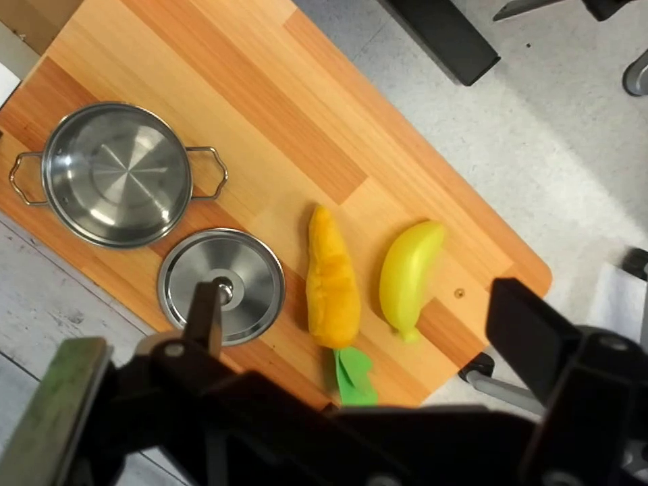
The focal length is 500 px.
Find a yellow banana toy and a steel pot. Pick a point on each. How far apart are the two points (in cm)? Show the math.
Yellow banana toy: pixel (415, 248), depth ~ 36.1 cm
Steel pot: pixel (115, 154), depth ~ 34.9 cm
Difference in the image plane ~ 22.5 cm
Depth difference = 36.1 - 34.9 = 1.2 cm
Straight-line distance = sqrt(difference in the image plane**2 + depth difference**2) = sqrt(22.5**2 + 1.2**2) = 22.5 cm
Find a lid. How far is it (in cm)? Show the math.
Pixel: (223, 257)
Edges: (163, 261), (281, 306)
Size in the image = sqrt((281 - 163)**2 + (306 - 261)**2) = 126 px
Physical size ~ 9.6 cm
Distance = focal length * physical size / size in the image = 500 * 9.6 / 126 = 38.1 cm
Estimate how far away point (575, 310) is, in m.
1.103
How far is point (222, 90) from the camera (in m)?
0.342
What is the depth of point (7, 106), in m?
0.344
